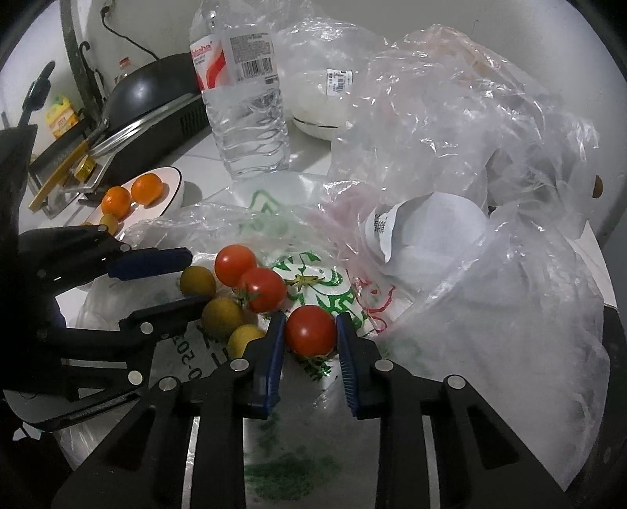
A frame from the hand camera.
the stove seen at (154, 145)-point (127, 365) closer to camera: Point (127, 365).
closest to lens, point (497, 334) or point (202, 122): Point (497, 334).
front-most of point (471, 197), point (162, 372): Point (471, 197).
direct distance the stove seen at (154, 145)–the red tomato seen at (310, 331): 37.9 cm.
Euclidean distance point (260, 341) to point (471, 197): 12.1 cm.
